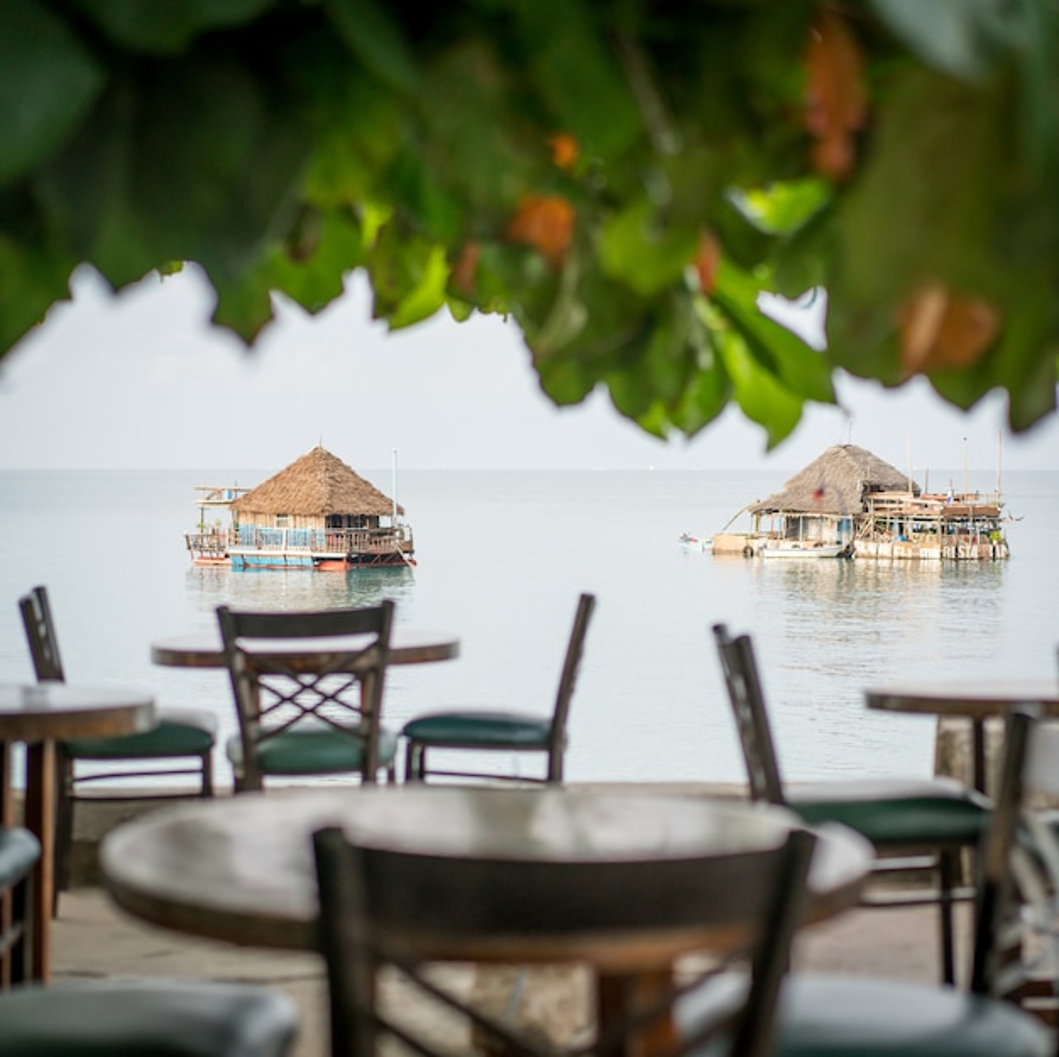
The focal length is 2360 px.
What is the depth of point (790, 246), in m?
4.215
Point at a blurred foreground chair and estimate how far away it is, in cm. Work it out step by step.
Pixel: (866, 804)
Opposite edges: (714, 635), (968, 895)
Apparent size = sqrt((968 - 714)^2 + (895 - 635)^2) = 363 px
Real size: about 75.0 cm
Distance from the camera = focal length * real size / apparent size = 2360 * 75.0 / 363 = 487.6 cm
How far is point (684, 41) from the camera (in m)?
4.167
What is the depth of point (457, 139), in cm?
415.4
